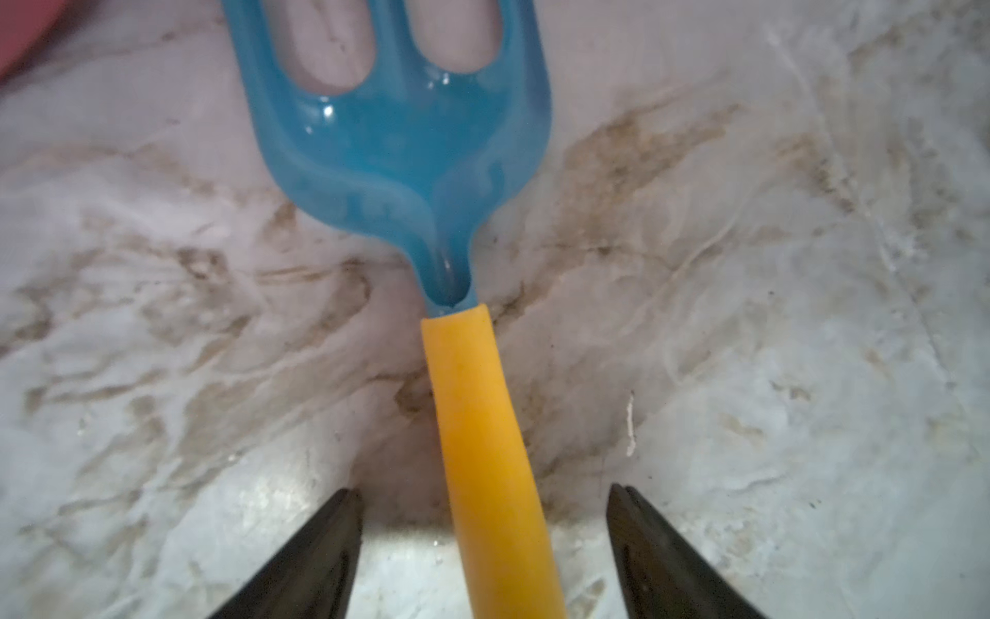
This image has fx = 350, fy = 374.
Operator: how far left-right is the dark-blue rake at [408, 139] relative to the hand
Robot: I'd say 2.1 centimeters to the left.
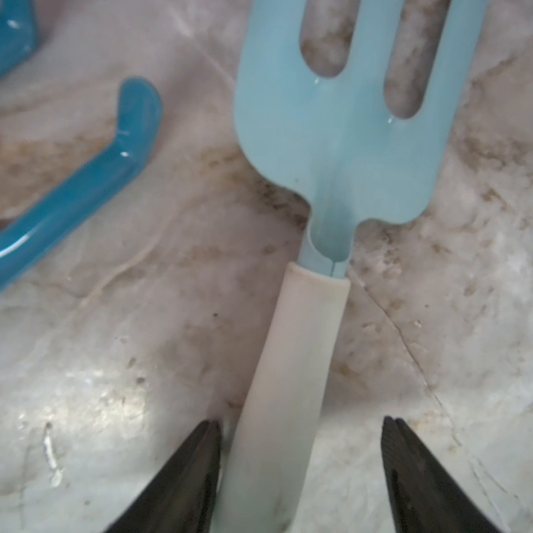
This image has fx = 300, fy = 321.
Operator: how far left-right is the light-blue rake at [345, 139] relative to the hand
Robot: I'd say 1.1 centimeters to the right.
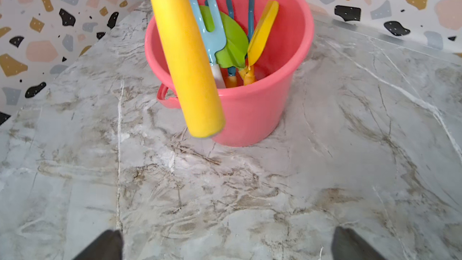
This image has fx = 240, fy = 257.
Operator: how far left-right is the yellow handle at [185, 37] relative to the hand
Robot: I'd say 2.5 centimeters to the left.
